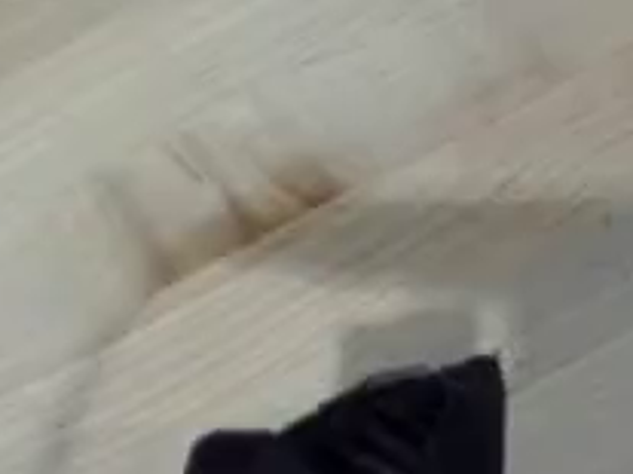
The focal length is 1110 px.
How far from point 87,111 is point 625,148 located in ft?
0.62

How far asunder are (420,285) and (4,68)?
0.16 m

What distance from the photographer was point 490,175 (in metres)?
0.40

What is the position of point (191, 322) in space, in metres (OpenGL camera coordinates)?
(-0.043, -0.030, -0.403)

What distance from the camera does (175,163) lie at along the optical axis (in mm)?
408

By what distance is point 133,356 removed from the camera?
0.40 metres

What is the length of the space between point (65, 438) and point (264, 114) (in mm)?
132

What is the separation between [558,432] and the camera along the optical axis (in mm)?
387

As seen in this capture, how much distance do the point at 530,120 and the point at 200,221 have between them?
0.402 feet

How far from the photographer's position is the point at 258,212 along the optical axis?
1.324 ft

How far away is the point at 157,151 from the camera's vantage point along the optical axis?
408 millimetres

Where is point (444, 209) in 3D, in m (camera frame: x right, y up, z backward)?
(0.046, 0.010, -0.397)

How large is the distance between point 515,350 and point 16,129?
0.19 metres

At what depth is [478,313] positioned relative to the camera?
0.39 m

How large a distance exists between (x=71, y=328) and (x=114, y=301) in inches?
0.68

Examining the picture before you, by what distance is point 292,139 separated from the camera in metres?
0.40

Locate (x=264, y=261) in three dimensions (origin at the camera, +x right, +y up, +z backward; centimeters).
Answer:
(-1.7, -0.9, -40.2)

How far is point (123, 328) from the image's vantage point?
0.41 meters
